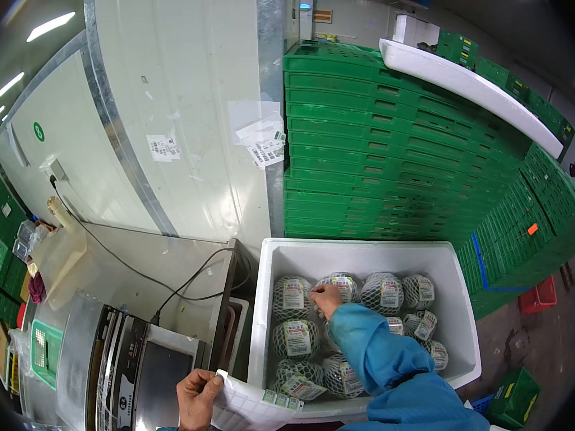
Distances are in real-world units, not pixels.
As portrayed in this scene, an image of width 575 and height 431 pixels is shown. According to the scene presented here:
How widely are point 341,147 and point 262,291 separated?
1.068 feet

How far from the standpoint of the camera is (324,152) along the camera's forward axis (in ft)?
1.318

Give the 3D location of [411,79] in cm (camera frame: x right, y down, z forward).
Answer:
(20.2, -22.1, 26.5)

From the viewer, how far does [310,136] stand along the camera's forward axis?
38.1 centimetres

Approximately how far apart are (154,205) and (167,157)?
23.5 cm

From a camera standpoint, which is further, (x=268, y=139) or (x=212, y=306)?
(x=212, y=306)

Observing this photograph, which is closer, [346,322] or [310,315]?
[346,322]

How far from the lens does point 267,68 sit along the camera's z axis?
0.990 feet

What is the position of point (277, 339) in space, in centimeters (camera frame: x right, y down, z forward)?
(-2.3, 28.6, 45.2)

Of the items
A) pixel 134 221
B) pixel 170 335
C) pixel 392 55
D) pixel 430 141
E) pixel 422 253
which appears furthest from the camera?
pixel 134 221

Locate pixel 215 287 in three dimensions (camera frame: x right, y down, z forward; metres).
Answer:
(-0.214, 0.215, 0.606)

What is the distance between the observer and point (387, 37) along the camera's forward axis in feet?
11.164

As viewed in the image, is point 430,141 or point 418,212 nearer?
point 430,141

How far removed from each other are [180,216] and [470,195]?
0.843 meters

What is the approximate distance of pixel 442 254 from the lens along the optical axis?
1.706ft

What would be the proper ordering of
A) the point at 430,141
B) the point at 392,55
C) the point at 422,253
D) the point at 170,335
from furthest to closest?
the point at 422,253
the point at 170,335
the point at 430,141
the point at 392,55

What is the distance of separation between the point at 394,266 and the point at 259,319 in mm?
426

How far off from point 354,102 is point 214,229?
0.569m

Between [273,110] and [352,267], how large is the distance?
1.486 ft

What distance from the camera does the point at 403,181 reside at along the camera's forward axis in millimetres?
421

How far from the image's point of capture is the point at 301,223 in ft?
1.797

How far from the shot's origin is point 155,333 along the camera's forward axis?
43.3 centimetres

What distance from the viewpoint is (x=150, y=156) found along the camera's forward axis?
0.464 metres
